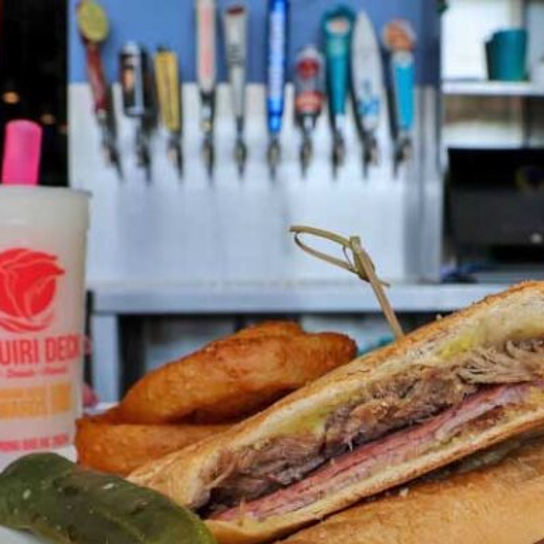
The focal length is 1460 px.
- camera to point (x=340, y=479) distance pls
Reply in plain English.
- Maybe 0.469 m.
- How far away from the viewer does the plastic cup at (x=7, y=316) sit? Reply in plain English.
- 0.580 m, roughly.
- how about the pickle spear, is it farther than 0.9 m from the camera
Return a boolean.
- false
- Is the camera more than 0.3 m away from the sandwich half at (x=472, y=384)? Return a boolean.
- true
